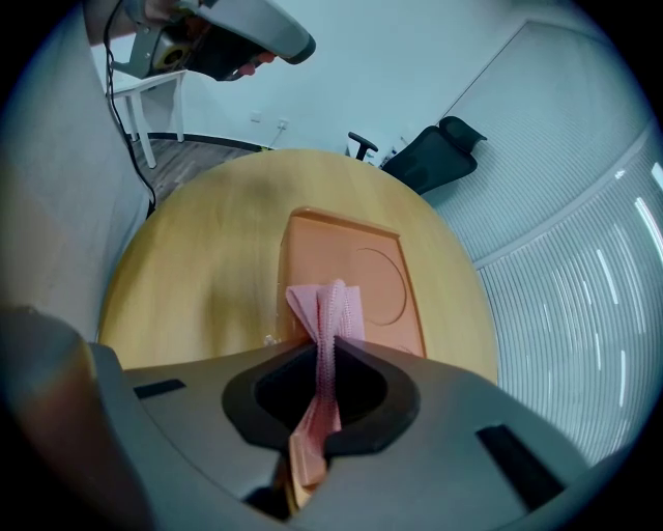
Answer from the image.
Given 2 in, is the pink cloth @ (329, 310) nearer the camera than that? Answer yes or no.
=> No.
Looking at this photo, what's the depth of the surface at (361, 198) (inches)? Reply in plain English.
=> In camera coordinates, the surface at (361, 198) has a depth of 13.9 in.
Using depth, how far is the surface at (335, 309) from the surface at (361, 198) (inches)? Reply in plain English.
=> A string stretched from the surface at (335, 309) to the surface at (361, 198) would measure 12.4 in.
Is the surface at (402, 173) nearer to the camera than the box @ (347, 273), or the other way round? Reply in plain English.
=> Looking at the box @ (347, 273) and the surface at (402, 173), what sits nearer the lens is the box @ (347, 273).
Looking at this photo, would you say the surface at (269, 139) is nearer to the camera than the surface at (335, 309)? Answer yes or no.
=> No.
